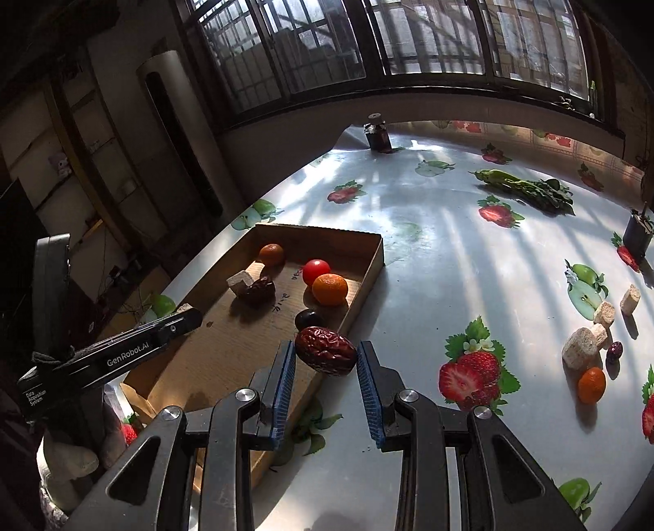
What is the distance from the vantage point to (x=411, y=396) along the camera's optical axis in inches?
2.90

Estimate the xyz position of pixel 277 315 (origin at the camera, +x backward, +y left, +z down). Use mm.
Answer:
(-268, 49, 37)

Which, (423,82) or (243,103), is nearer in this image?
(423,82)

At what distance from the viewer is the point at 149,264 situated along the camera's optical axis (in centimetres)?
143.4

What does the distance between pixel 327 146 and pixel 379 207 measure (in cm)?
120.3

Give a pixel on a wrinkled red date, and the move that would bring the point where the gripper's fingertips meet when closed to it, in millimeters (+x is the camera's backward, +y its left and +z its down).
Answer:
(326, 354), offset (18, 0, -3)

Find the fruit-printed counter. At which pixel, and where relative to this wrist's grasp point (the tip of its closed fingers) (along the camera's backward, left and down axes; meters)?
(429, 266), offset (-0.133, -0.118, -0.054)

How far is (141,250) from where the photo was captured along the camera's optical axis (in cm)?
153.4

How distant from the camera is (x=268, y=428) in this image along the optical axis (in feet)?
0.22

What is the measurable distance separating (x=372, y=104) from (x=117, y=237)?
190.5cm

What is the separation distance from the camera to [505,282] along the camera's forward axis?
0.22m

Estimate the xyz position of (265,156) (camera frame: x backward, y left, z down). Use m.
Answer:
(-1.620, 0.416, -0.911)

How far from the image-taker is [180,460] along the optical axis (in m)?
0.05

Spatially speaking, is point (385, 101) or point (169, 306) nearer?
point (169, 306)

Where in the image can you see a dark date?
(614,351)

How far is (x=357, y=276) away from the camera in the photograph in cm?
27.8

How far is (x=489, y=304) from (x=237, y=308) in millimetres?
282

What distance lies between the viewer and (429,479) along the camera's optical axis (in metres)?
0.04

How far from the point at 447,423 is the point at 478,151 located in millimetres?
605

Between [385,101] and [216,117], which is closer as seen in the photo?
[385,101]
